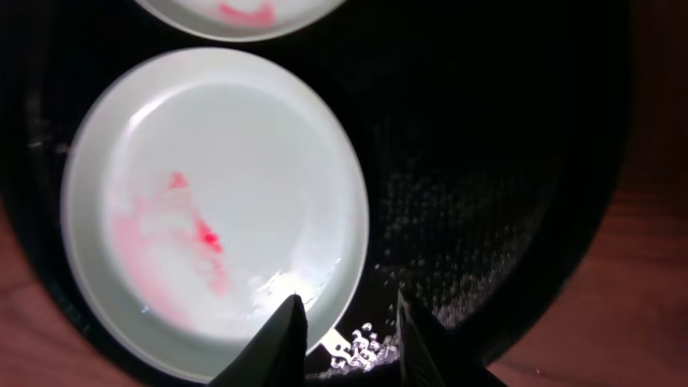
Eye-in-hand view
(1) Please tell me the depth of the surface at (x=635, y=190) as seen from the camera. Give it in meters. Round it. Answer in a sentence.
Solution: The photo places the surface at (x=635, y=190) at a depth of 0.17 meters.
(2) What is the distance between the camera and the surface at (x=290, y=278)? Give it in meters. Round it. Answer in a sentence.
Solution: In this image, the depth of the surface at (x=290, y=278) is roughly 0.20 meters.
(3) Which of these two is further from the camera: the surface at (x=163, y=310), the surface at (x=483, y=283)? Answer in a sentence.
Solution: Ranking the surface at (x=163, y=310) and the surface at (x=483, y=283) by depth, the farther comes out as the surface at (x=163, y=310).
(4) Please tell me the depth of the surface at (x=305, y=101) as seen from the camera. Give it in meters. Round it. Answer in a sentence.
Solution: In this image, the depth of the surface at (x=305, y=101) is roughly 0.19 meters.
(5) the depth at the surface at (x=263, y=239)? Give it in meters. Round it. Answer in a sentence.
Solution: The surface at (x=263, y=239) appears at a camera distance of 0.20 meters.
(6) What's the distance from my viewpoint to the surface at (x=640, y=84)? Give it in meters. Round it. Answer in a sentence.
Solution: The surface at (x=640, y=84) has a depth from the camera of 0.16 meters.
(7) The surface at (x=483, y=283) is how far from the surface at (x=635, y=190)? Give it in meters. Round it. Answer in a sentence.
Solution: The surface at (x=635, y=190) and the surface at (x=483, y=283) are 0.08 meters apart.
